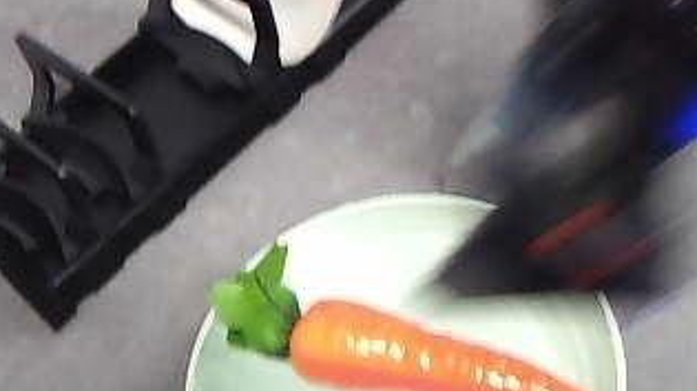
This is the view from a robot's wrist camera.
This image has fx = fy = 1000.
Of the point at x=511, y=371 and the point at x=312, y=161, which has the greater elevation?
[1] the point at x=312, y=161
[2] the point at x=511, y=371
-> 2
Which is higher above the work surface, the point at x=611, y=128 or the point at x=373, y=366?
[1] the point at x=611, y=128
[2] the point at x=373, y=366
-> 1
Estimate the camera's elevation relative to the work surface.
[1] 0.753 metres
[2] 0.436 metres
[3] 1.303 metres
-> 2
